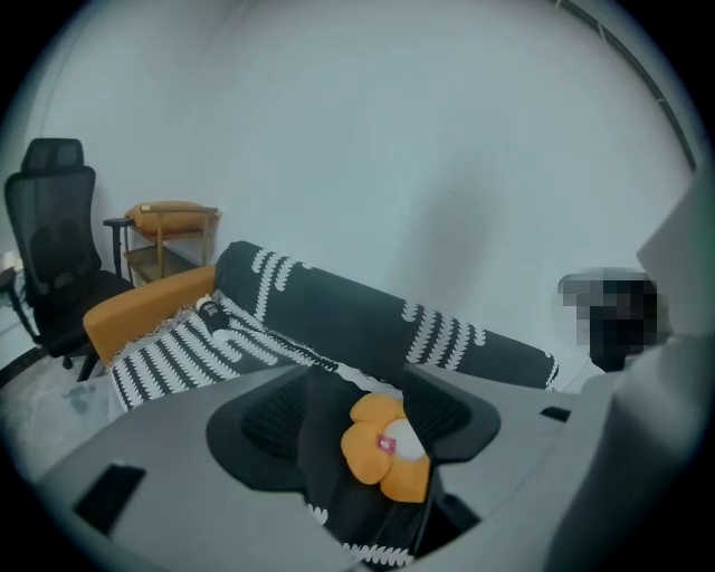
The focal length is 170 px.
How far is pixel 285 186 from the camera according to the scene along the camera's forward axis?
0.58 metres

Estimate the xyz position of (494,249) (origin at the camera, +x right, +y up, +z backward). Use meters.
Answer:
(0.444, 0.108, -0.453)

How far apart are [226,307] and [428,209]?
2.923ft

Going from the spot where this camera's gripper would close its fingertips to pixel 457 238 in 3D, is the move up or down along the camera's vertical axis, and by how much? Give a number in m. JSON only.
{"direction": "up", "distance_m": 0.195}

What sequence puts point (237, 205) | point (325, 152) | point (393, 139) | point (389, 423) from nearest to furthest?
1. point (389, 423)
2. point (393, 139)
3. point (325, 152)
4. point (237, 205)

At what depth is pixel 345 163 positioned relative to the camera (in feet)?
1.65

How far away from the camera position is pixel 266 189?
605 millimetres

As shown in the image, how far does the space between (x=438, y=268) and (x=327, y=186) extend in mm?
471

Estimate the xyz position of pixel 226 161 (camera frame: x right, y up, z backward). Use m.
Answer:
(-0.660, 0.617, -0.616)

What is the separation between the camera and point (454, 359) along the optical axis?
0.50 meters

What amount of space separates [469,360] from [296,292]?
0.67m

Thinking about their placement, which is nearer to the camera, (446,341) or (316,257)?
(446,341)

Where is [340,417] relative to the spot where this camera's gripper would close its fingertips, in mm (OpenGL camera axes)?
(-56, -335, -303)

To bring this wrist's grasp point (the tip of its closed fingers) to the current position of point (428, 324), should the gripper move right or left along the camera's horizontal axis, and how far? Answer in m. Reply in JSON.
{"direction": "right", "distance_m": 0.228}

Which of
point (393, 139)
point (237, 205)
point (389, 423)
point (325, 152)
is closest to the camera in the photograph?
point (389, 423)

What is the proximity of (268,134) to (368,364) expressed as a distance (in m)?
1.01

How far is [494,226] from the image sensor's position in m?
0.43

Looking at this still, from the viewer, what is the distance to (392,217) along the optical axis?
1.694 feet

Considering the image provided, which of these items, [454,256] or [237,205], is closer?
[454,256]

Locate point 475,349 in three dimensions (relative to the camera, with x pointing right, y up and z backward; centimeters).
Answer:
(40.9, -22.8, -49.3)

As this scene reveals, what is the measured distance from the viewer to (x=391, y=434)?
0.35 meters

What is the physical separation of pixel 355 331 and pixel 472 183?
2.010 feet

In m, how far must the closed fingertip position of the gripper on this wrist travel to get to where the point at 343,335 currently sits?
0.49

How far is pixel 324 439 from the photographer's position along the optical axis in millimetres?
351

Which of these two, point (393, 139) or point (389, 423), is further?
point (393, 139)

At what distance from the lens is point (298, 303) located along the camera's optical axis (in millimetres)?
601

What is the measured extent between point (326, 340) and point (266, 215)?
1.860 feet
